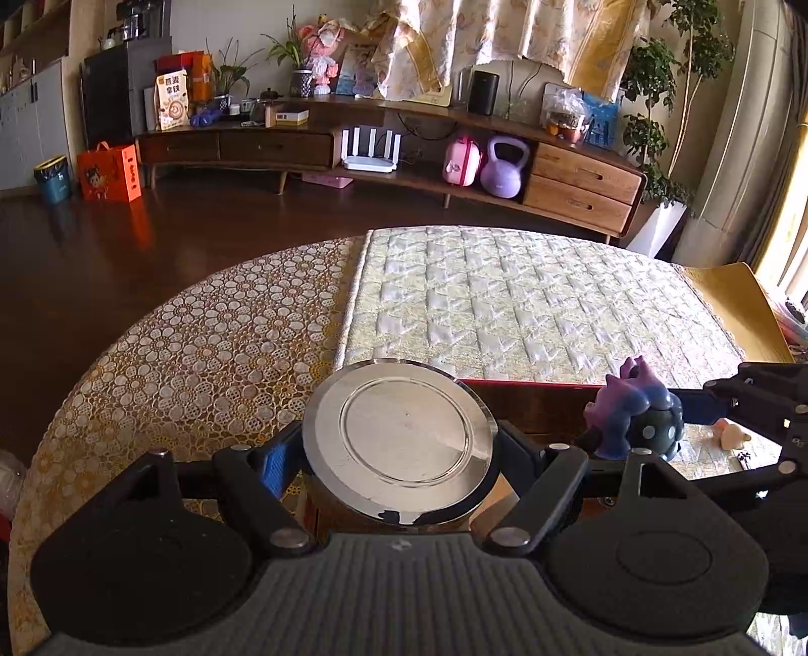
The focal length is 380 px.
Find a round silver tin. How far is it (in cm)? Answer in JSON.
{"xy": [398, 444], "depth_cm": 12.2}
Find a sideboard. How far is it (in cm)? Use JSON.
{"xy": [581, 168], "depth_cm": 133.9}
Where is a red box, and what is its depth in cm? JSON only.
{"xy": [530, 386], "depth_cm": 20.3}
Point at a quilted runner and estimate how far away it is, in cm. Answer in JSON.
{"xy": [505, 302], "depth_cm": 36.7}
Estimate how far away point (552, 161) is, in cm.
135.1
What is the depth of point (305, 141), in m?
1.458
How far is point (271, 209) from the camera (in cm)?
155.4
